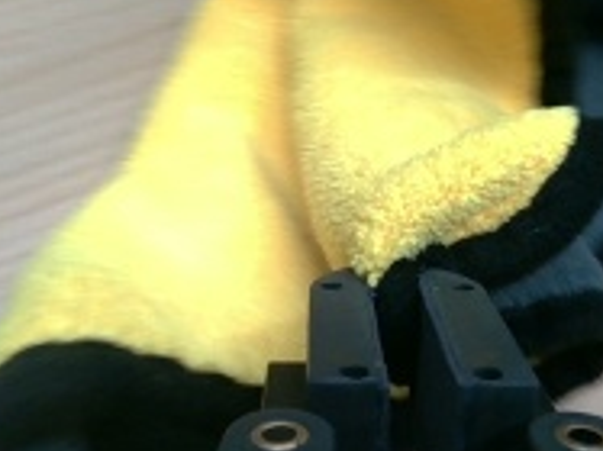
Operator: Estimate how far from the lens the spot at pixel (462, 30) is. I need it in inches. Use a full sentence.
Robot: The camera is separated from the spot at pixel (462, 30) by 6.8 in.
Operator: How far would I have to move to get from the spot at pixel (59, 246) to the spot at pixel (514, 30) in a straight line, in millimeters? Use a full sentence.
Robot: The actual distance between the spot at pixel (59, 246) and the spot at pixel (514, 30) is close to 113 mm.
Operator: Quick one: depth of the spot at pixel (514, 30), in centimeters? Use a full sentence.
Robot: Measured from the camera, the spot at pixel (514, 30) is 16.8 cm away.
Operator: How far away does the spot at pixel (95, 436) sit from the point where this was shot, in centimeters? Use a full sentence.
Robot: The camera sees the spot at pixel (95, 436) at a depth of 9.5 cm.
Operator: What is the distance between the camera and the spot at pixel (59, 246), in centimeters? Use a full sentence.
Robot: Seen from the camera, the spot at pixel (59, 246) lies at a depth of 13.3 cm.
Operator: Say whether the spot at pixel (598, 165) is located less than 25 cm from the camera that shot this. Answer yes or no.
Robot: Yes.
